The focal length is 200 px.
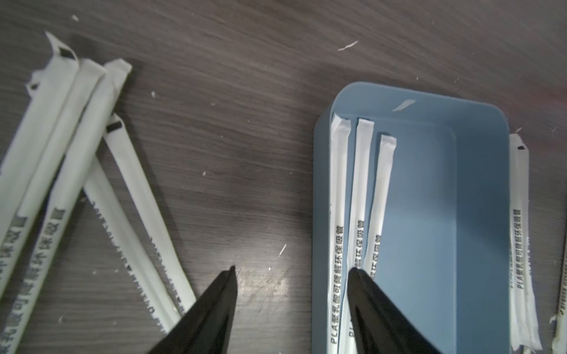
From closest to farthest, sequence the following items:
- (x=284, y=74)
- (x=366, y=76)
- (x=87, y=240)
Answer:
(x=87, y=240) < (x=284, y=74) < (x=366, y=76)

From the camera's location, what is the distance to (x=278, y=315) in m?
0.156

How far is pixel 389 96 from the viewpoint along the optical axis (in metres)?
0.149

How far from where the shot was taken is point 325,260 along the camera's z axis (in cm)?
14.0

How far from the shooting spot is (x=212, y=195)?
5.58 inches

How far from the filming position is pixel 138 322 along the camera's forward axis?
12.7 centimetres

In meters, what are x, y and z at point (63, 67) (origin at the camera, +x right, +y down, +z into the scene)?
(-0.123, -0.053, 0.109)

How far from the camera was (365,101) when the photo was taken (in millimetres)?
153

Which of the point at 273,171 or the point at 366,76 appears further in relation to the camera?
the point at 366,76

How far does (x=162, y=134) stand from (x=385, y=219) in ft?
0.626

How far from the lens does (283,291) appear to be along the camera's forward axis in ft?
0.516

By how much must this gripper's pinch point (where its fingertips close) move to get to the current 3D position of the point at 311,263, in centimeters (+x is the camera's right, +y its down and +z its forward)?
(2.1, 2.1, 7.0)

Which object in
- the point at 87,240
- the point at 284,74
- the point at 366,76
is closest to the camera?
the point at 87,240

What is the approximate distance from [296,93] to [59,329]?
0.683 ft

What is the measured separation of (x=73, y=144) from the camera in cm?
11.2

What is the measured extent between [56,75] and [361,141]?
0.661ft

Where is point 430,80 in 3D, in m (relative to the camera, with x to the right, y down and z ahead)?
(0.151, -0.089, 0.208)

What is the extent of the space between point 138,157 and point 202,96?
0.057 metres

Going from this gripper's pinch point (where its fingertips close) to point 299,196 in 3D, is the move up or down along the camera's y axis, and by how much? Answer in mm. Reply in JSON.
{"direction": "up", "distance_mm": 32}

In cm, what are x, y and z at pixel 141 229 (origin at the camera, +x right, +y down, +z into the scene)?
(-9.5, 3.5, 12.9)

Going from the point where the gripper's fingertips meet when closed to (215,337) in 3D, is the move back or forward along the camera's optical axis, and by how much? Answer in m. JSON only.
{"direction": "back", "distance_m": 0.022}

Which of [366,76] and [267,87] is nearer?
[267,87]

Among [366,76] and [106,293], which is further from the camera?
[366,76]

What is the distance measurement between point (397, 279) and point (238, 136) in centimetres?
18.6

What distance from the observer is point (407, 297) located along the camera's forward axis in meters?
0.187

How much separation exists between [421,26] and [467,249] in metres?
0.221

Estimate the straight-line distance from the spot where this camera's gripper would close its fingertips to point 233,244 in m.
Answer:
0.064
